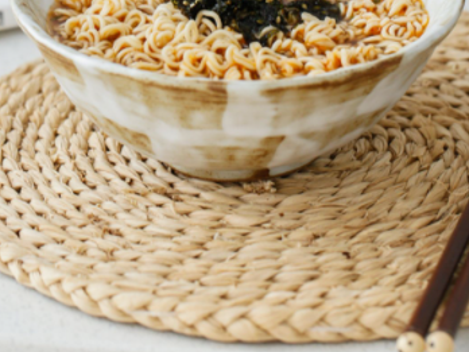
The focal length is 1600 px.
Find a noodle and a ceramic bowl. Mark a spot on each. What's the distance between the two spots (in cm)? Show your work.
Noodle: pixel (219, 49), depth ~ 68.9 cm
Ceramic bowl: pixel (245, 107), depth ~ 64.3 cm
Offset across the image ~ 2.6 cm
Depth offset = 68.9 - 64.3 = 4.6 cm
Distance = sqrt(offset across the image**2 + depth offset**2) = sqrt(2.6**2 + 4.6**2) = 5.3 cm
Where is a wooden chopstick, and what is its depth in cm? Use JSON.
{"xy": [466, 223], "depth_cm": 65.3}
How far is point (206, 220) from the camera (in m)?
0.69
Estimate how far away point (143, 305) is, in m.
0.65
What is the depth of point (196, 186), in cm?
72.0
